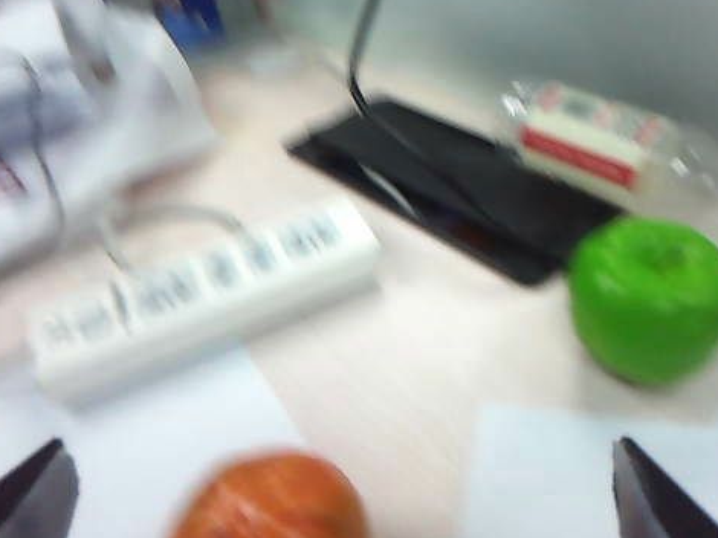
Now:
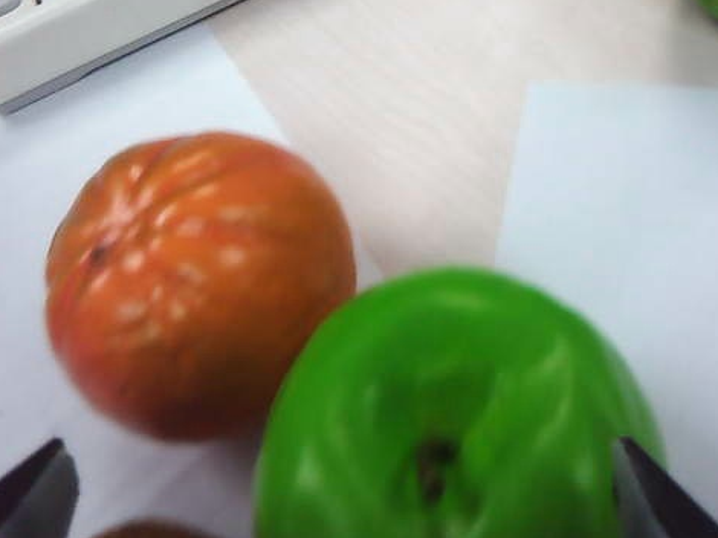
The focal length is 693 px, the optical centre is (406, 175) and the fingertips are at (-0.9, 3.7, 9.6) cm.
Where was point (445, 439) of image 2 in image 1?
out of view
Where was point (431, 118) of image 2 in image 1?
[412, 428]
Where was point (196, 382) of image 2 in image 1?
out of view
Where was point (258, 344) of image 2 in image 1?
out of view
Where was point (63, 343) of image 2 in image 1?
out of view
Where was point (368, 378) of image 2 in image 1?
out of view
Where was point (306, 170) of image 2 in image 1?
[345, 477]
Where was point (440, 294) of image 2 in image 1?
out of view
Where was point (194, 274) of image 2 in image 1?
out of view
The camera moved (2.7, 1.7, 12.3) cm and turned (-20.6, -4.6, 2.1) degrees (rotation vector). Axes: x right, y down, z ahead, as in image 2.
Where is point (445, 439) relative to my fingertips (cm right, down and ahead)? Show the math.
Match in image 1: out of view, so can't triangulate
Depth by eye ≈ 12.3 cm
Right of the camera = (x − centre x) × depth ÷ focal length = (445 − 406) × 12.3 ÷ 693 = 0.7 cm
Down from the camera = (y − centre y) × depth ÷ focal length = (439 − 175) × 12.3 ÷ 693 = 4.7 cm
Offset = (right, down, depth) − fingertips = (0.7, 4.7, 12.3) − (-0.9, 3.7, 9.6) = (1.6, 1.0, 2.7) cm
Between the fingers? no
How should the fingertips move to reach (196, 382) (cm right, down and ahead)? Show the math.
Match in image 1: out of view, so can't triangulate
Depth by eye ≈ 15.3 cm
Right of the camera = (x − centre x) × depth ÷ focal length = (196 − 406) × 15.3 ÷ 693 = -4.6 cm
Down from the camera = (y − centre y) × depth ÷ focal length = (382 − 175) × 15.3 ÷ 693 = 4.6 cm
Offset = (right, down, depth) − fingertips = (-4.6, 4.6, 15.3) − (-0.9, 3.7, 9.6) = (-3.7, 0.9, 5.7) cm
Between the fingers? no
